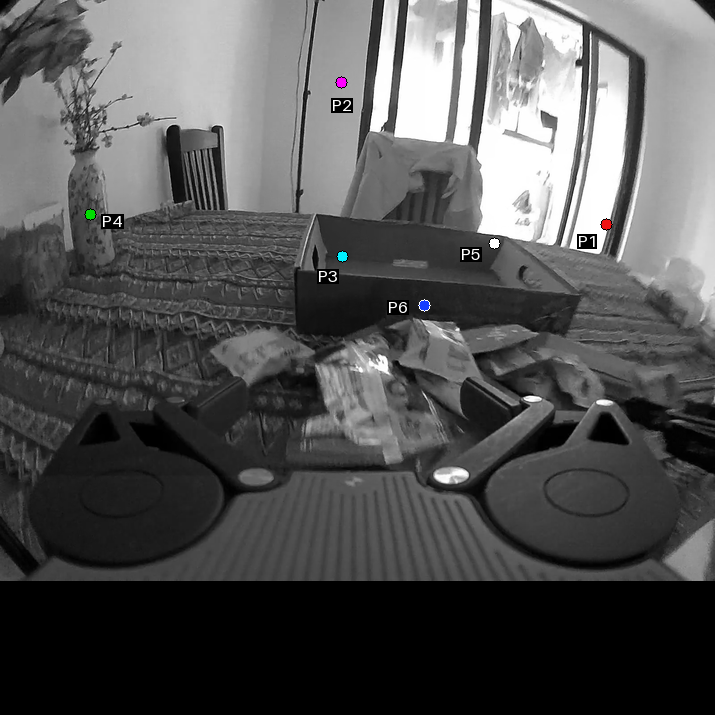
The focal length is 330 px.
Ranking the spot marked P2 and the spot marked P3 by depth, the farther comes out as the spot marked P2.
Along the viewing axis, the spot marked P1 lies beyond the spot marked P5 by 68.1 in.
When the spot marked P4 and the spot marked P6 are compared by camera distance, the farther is the spot marked P4.
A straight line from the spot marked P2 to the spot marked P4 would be 71.6 in long.
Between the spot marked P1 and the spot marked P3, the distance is 113.0 in.
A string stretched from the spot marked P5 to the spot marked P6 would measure 11.4 in.
